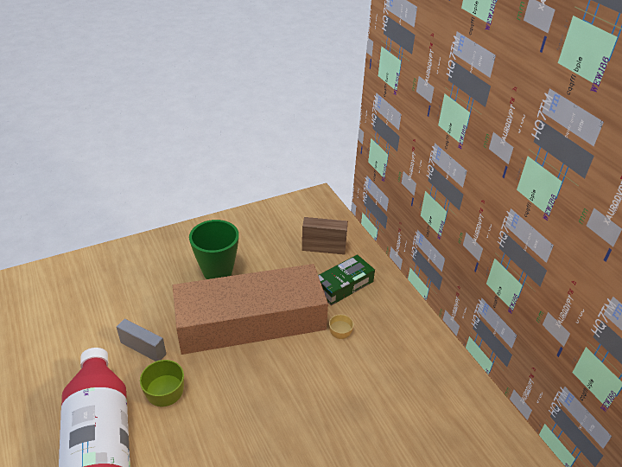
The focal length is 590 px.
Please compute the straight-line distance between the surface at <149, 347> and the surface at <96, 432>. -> 14.4 cm.
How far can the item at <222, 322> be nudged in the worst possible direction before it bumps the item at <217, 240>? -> 3.1 cm.
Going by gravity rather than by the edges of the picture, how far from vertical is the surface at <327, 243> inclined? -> 0°.
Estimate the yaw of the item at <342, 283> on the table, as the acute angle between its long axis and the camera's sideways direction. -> 37°.
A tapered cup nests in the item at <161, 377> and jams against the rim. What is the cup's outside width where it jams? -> 4.7 cm.
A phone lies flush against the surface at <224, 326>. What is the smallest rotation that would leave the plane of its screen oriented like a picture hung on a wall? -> 0°.
